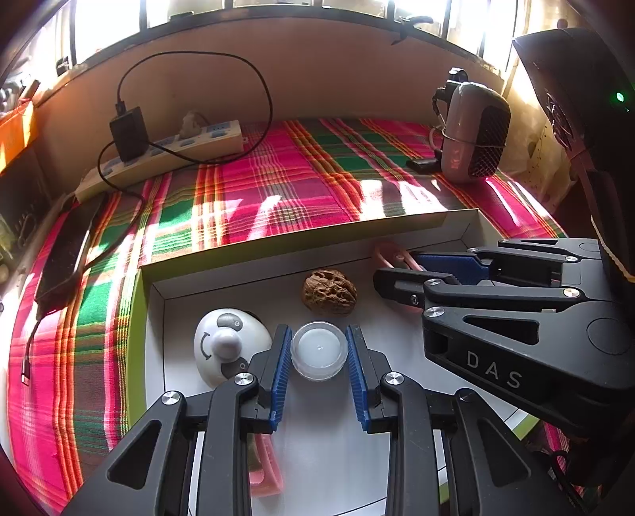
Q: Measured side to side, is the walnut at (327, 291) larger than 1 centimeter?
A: Yep.
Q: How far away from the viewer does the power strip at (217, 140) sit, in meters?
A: Around 0.247 meters.
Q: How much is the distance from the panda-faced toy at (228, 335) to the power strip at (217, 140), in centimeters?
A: Around 24.8 centimeters.
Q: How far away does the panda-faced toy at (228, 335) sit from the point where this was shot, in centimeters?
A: Estimated at 10.2 centimeters.
